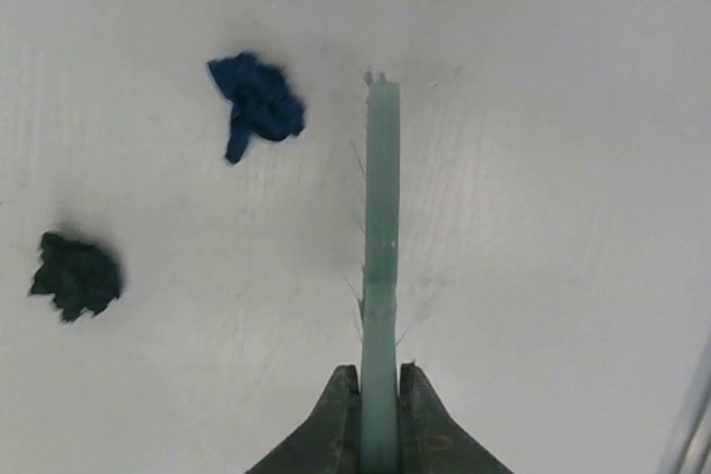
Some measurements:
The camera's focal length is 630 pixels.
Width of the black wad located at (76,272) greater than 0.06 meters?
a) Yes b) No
b
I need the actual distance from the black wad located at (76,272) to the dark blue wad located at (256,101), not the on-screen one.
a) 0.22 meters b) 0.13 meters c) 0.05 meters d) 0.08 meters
b
